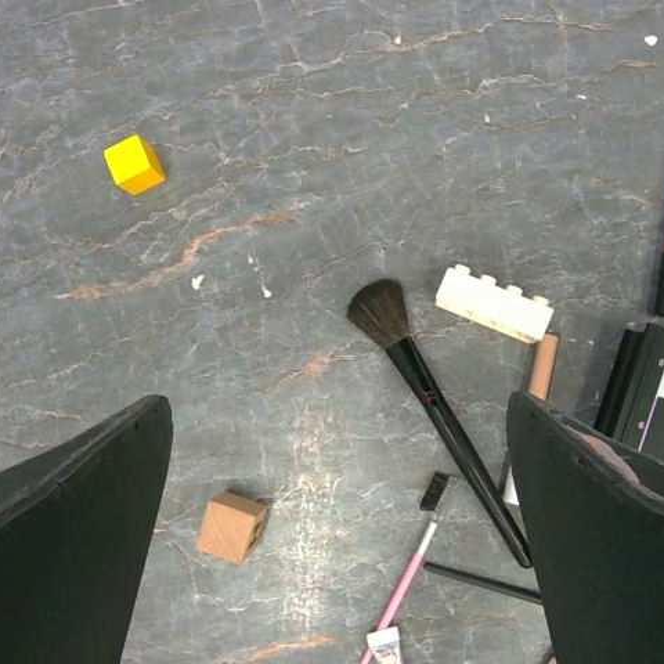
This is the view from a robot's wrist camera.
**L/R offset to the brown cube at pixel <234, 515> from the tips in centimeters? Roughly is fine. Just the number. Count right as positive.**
-6

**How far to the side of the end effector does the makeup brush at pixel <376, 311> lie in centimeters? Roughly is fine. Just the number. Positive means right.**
2

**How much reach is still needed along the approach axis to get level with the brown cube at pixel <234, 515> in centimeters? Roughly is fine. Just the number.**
6

